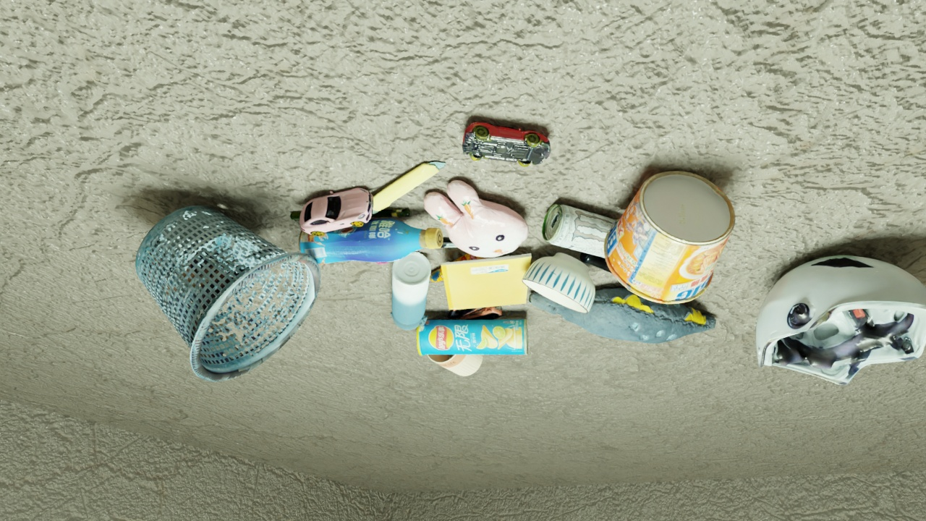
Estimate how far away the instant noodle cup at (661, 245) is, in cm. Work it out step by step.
Opposite edges: (710, 181), (634, 293)
True size parallel to the image plane ≈ 17.5 cm
Apparent size = √((710 − 634)² + (293 − 181)²) = 135 px
Focal length ≈ 660 px
Depth = focal length × true size ÷ apparent size = 660 × 17.5 ÷ 135 = 85.6 cm
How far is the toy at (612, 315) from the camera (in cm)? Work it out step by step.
Opposite edges: (533, 292), (695, 333)
True size parallel to the image plane ≈ 29.5 cm
Apparent size = √((695 − 533)² + (333 − 292)²) = 167 px
Depth = focal length × true size ÷ apparent size = 660 × 29.5 ÷ 167 = 116.6 cm
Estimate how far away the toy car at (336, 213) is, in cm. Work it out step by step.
Opposite edges: (299, 218), (372, 203)
True size parallel to the image plane ≈ 10.6 cm
Apparent size = √((372 − 299)² + (218 − 203)²) = 75 px
Depth = focal length × true size ÷ apparent size = 660 × 10.6 ÷ 75 = 93.3 cm
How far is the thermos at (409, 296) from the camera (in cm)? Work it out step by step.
Opposite edges: (411, 252), (411, 329)
True size parallel to the image plane ≈ 13.6 cm
Apparent size = 329 − 252 = 77 px
Depth = focal length × true size ÷ apparent size = 660 × 13.6 ÷ 77 = 116.6 cm
